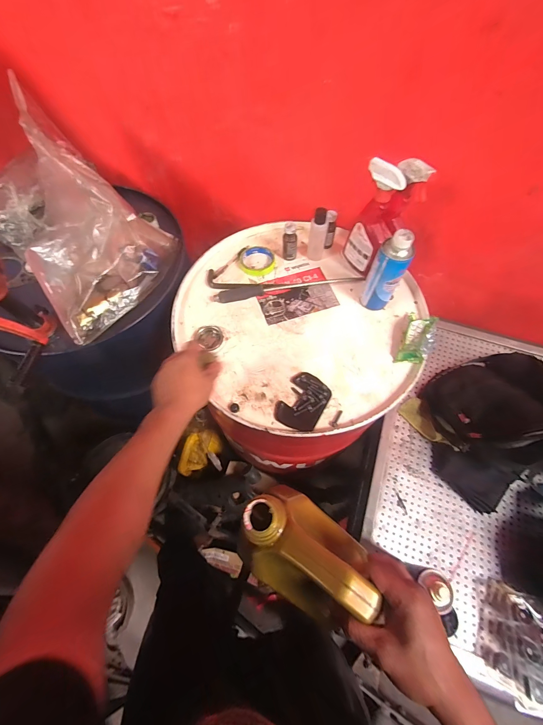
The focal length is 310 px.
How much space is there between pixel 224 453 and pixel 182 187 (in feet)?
3.018

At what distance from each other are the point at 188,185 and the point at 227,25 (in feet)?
1.223

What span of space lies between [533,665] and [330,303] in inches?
31.92

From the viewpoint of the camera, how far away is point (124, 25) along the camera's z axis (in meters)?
0.616

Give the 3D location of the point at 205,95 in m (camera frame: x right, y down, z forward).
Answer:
(-0.148, -0.597, 0.687)

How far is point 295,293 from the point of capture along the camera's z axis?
73.5 cm

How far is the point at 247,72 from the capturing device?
62.3 cm

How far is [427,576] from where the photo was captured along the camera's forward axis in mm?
549

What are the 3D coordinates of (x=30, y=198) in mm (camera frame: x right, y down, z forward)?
(-599, -406, 763)

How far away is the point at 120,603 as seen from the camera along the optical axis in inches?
44.94

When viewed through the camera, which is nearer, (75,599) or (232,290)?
(75,599)

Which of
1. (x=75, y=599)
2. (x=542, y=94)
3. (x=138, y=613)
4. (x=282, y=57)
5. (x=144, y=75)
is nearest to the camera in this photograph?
(x=75, y=599)

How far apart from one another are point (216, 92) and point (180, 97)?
0.096m

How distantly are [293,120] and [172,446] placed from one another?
2.350 ft

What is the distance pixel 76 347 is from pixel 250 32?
0.714m

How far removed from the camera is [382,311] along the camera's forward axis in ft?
2.336

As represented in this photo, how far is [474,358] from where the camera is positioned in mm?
926

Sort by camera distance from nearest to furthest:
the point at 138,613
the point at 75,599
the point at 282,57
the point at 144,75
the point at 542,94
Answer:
1. the point at 75,599
2. the point at 542,94
3. the point at 282,57
4. the point at 144,75
5. the point at 138,613

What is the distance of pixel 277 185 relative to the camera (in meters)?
0.808

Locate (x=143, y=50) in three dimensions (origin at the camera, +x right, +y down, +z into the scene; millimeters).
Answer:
(-268, -653, 643)

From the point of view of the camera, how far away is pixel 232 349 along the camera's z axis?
0.674 meters

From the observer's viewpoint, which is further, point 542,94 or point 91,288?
point 91,288

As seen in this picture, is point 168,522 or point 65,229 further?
point 168,522
